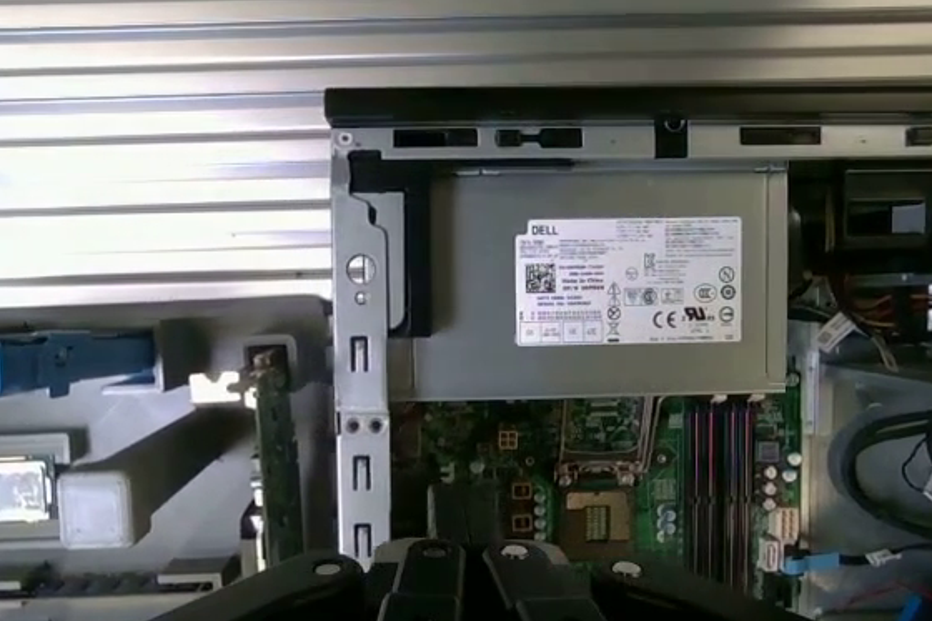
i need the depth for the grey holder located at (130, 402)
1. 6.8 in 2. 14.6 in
2. 14.6 in
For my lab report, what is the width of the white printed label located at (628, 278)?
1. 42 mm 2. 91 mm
1. 42 mm
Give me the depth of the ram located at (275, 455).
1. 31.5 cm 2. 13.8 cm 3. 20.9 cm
1. 31.5 cm
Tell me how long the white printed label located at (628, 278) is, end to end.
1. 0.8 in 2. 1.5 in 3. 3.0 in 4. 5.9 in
3. 3.0 in
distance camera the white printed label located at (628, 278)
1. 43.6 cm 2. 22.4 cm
2. 22.4 cm
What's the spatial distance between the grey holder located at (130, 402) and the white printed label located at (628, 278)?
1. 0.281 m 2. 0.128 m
1. 0.281 m
